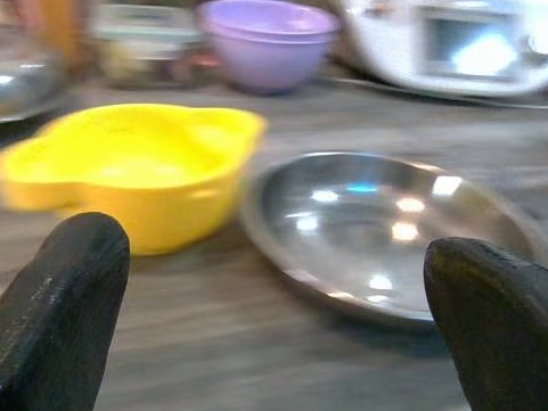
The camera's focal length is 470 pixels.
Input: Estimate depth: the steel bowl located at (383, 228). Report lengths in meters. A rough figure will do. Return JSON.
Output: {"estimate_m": 0.29}
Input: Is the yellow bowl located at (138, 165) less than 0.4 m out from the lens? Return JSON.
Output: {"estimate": true}
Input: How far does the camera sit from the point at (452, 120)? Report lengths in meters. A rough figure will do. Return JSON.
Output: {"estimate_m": 0.51}
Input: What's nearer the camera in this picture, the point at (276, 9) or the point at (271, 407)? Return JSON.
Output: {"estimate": "point at (271, 407)"}
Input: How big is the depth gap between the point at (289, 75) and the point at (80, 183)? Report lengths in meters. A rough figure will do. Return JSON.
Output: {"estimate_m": 0.29}
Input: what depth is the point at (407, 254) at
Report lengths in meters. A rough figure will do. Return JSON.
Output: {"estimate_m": 0.27}
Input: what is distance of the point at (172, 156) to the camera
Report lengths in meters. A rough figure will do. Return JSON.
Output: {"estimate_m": 0.28}
